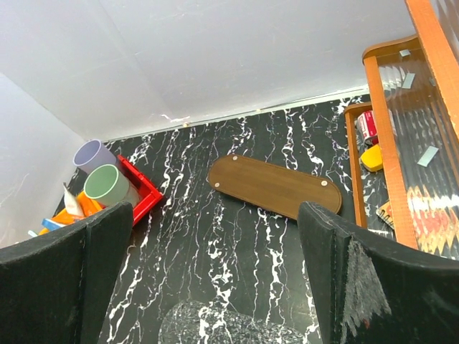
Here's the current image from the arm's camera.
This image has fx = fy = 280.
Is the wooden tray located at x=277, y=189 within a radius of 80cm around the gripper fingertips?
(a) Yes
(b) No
a
